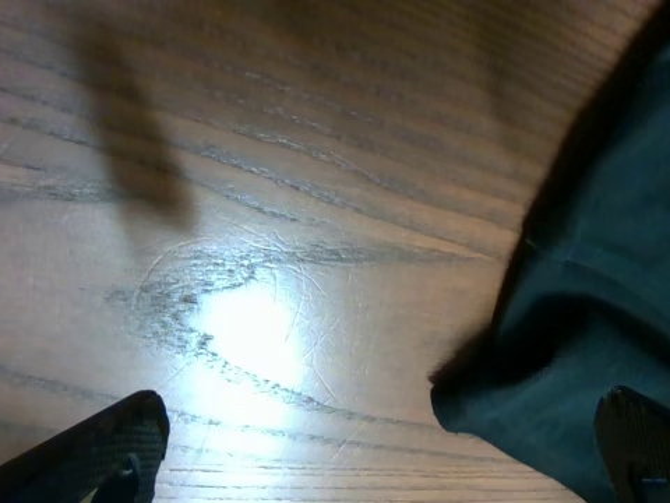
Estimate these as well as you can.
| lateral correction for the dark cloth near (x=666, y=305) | Right. |
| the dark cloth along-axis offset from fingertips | 9.0 centimeters. |
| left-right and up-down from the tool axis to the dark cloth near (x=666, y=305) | 12.0 centimeters to the right / 3.1 centimeters down. |
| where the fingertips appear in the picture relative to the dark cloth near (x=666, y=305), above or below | Below. |
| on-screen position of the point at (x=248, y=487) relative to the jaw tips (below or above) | Below. |
